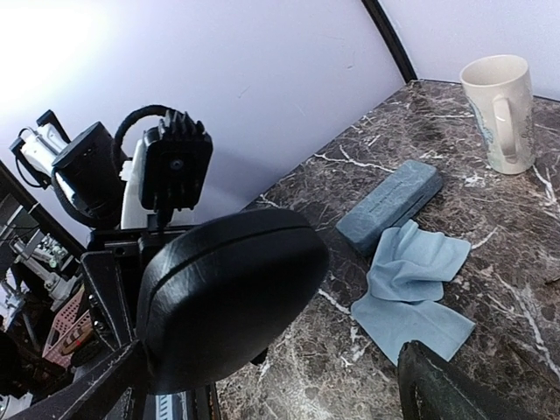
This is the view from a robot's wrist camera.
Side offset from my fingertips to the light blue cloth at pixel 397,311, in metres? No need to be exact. Estimate: 0.14 metres to the right.
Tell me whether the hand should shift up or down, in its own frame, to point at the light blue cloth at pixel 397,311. Move the gripper down.
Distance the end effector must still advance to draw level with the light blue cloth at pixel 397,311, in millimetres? Still 160 millimetres.
